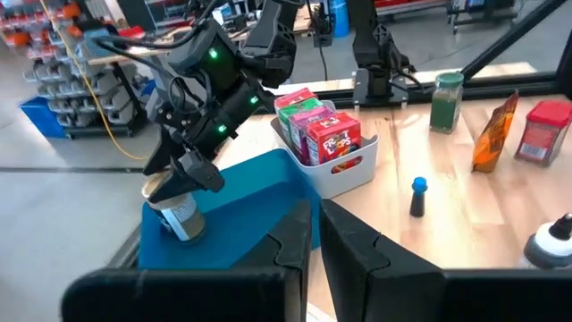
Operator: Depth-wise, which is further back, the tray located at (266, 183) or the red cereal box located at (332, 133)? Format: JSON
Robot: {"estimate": "tray"}
